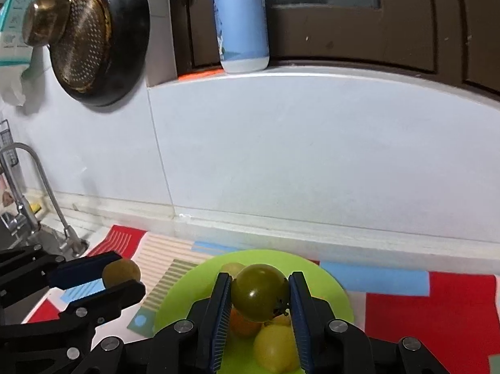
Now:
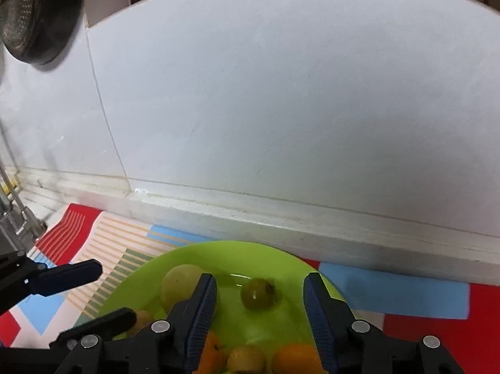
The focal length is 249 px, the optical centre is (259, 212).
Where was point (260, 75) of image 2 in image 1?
[281, 141]
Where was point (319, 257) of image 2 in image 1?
[318, 257]
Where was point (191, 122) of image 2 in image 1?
[233, 168]
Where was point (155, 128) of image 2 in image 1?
[204, 170]
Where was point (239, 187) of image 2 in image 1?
[263, 212]
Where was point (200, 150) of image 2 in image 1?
[237, 187]
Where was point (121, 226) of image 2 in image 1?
[166, 243]
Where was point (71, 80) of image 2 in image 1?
[128, 125]
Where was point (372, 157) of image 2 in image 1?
[350, 190]
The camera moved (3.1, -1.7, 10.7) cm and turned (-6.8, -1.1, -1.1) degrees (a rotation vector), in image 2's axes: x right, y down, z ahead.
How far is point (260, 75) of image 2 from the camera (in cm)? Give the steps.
Same point in image 1: (281, 141)
Lens distortion: too large to triangulate
Depth by eye ~ 15.1 cm
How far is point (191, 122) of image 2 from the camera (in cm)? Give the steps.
Same point in image 1: (233, 168)
Lens distortion: too large to triangulate
Depth by eye ~ 19.3 cm
